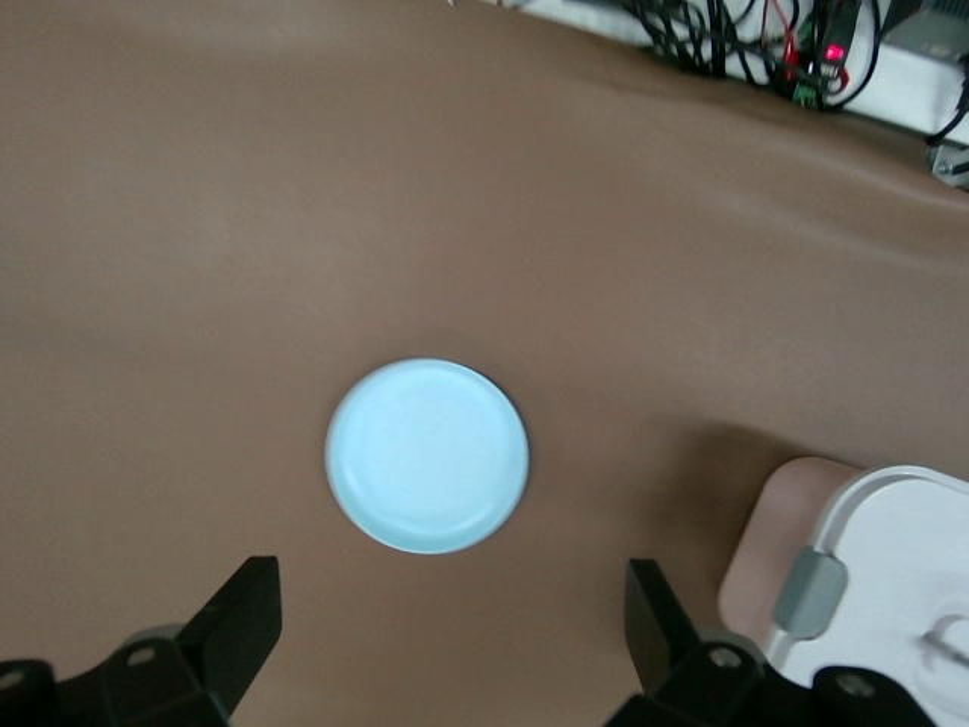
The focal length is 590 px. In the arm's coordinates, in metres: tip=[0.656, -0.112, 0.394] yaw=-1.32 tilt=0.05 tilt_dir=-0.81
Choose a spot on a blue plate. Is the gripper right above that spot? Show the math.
Blue plate: at (427, 453)
Spot straight below the gripper: (460, 410)
Offset right in the picture ~ -0.031 m
Offset up in the picture ~ -0.042 m
Picture right, in the arm's axes = (cos(yaw), sin(yaw)) = (cos(-1.32), sin(-1.32)) = (0.248, -0.969)
Picture up, in the arm's axes = (-sin(yaw), cos(yaw)) = (0.969, 0.248)
Move = offset right * picture right + offset up * picture up = -0.031 * (0.248, -0.969) + (-0.042) * (0.969, 0.248) = (-0.048, 0.020) m
Goal = tip + move = (0.656, -0.112) + (-0.048, 0.020) = (0.608, -0.092) m
Length of the move = sqrt((-0.048)**2 + 0.020**2) = 0.052 m
Lined up (within 0.02 m)? 0.052 >= 0.02, so no
